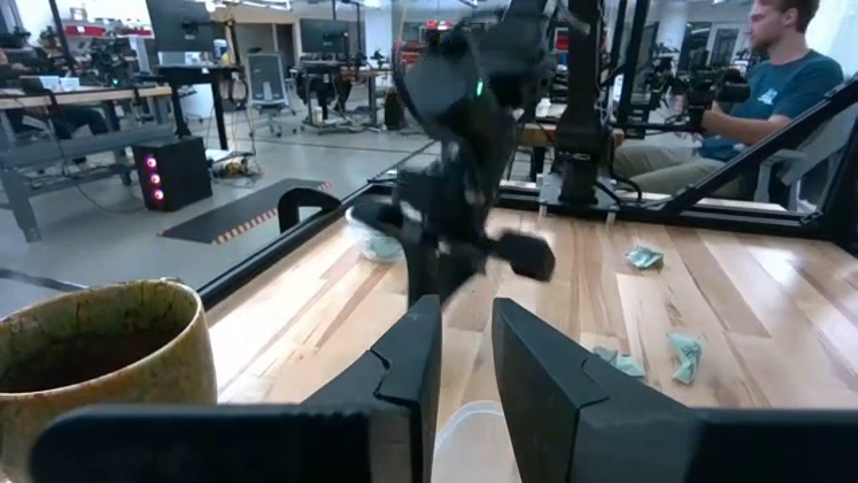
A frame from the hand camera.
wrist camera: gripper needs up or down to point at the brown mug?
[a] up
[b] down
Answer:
[b] down
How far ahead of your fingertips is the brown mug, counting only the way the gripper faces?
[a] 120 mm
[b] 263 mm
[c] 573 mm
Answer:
[a] 120 mm
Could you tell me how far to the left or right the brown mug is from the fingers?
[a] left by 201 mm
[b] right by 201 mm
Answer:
[a] left by 201 mm
